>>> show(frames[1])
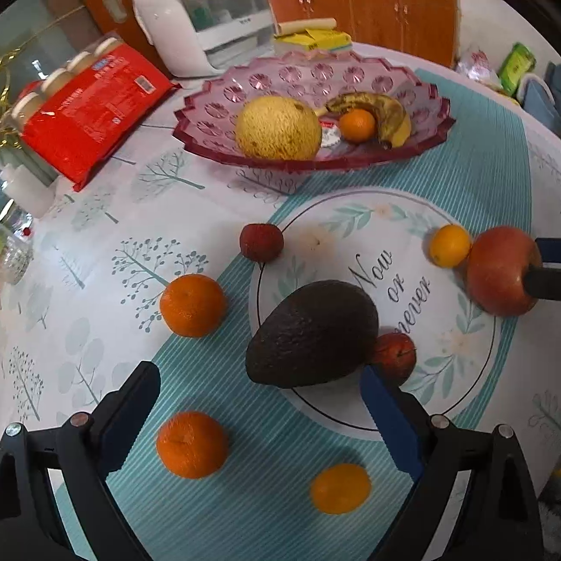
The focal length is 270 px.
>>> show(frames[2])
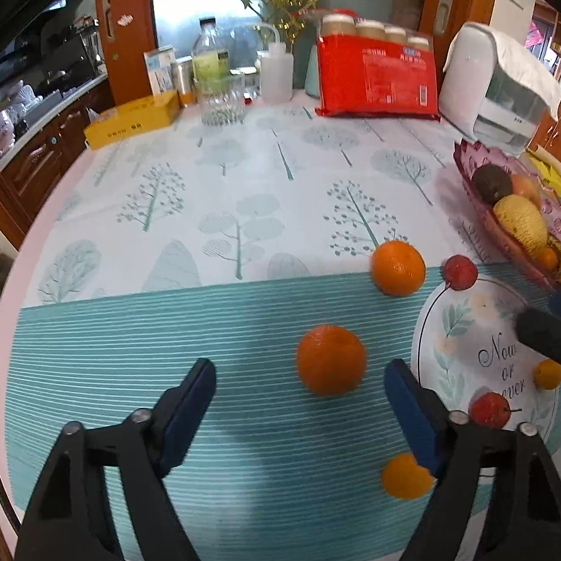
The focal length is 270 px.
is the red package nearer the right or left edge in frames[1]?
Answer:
left
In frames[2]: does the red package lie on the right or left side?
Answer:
right
